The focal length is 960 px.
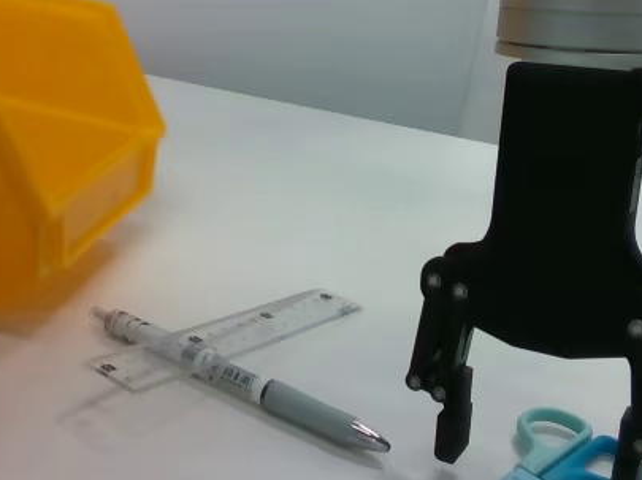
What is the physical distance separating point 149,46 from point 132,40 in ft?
0.056

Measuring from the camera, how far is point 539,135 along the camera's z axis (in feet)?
0.910

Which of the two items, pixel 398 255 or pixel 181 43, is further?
pixel 181 43

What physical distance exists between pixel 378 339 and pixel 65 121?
20.2cm

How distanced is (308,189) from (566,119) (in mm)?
377

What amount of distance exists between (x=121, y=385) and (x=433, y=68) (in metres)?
0.617

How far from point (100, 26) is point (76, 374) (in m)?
0.191

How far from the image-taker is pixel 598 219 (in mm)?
281

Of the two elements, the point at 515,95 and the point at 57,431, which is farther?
the point at 57,431

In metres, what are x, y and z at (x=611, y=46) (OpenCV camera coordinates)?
(0.079, -0.053, 0.264)

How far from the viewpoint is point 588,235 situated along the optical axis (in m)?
0.283

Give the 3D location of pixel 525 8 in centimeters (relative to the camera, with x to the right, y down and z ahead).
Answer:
(5.7, -6.5, 26.9)

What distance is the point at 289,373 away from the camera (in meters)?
0.423

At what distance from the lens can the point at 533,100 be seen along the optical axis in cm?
27.4

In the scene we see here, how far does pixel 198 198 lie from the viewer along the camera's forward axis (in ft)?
1.958

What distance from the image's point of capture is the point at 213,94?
2.686ft

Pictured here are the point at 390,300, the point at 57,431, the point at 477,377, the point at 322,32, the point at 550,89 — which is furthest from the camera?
the point at 322,32

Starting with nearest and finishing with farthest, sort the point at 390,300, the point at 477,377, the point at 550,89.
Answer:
the point at 550,89, the point at 477,377, the point at 390,300

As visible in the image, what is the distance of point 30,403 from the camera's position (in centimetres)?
37.4

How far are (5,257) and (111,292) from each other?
0.071m

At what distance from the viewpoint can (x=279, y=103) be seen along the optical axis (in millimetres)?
824

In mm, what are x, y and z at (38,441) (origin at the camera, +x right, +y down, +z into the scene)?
(-102, 73, 354)

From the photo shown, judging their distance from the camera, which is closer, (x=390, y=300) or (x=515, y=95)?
(x=515, y=95)
